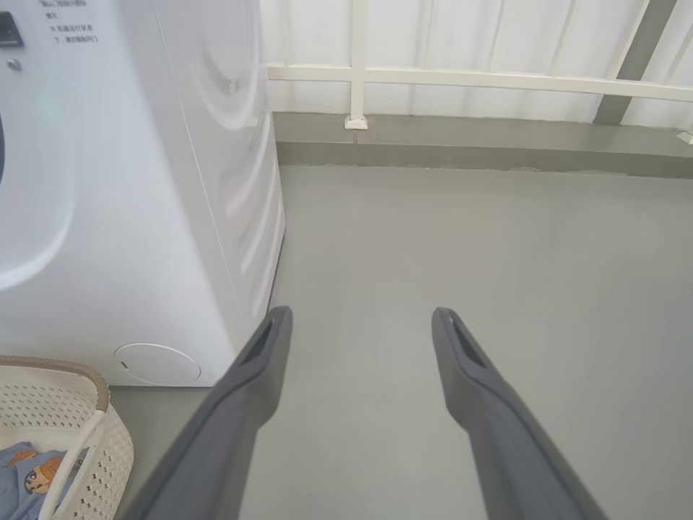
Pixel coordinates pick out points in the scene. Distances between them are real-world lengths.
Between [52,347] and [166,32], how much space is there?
1.274 ft

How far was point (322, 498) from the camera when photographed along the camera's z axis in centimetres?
40.5

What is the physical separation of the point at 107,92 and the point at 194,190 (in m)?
0.097

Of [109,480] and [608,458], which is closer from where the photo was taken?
[109,480]

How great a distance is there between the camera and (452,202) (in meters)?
0.853

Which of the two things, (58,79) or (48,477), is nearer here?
(58,79)

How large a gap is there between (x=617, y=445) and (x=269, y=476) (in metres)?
0.442

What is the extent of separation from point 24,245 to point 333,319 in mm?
404

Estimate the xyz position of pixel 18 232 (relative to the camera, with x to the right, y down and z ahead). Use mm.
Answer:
(-308, -25, 329)

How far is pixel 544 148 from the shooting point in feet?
3.154

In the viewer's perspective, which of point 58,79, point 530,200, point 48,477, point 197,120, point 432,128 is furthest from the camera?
point 432,128

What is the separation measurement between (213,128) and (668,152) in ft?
3.934

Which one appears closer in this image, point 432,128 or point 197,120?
point 197,120

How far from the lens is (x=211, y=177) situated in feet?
1.139

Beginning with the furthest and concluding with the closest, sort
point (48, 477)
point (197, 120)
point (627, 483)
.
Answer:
1. point (627, 483)
2. point (48, 477)
3. point (197, 120)

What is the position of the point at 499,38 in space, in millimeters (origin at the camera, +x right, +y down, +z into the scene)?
(401, -580, 922)

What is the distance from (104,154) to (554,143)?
108.0 centimetres

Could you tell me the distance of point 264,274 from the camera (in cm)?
58.2

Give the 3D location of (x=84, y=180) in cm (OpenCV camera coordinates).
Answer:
(-20.3, -6.2, 27.4)

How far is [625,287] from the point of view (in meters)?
0.651

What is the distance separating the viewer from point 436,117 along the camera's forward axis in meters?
1.115

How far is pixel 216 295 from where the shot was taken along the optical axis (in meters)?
0.373

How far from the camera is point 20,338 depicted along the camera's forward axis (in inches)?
16.19
